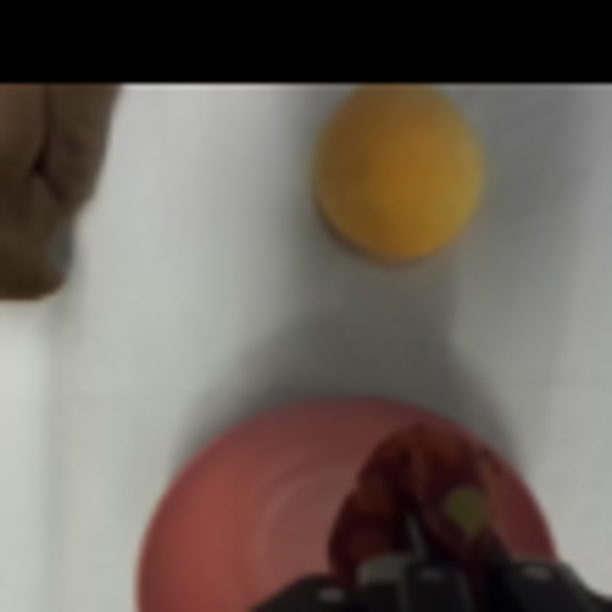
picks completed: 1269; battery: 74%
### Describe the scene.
A pink dish and a round yellow-orange object rest on a pale surface. A dark red, mottled item with a yellowish patch is at the black gripper, over the dish. Part of something brown shows at the upper left.

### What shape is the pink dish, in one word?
Round

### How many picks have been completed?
1269 picks have been completed.

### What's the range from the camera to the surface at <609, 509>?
Maybe 31.3 cm.

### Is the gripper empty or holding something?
Holding something

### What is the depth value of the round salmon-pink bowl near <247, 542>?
Around 31.4 cm.

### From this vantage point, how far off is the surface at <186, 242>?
About 32.1 cm from the camera.

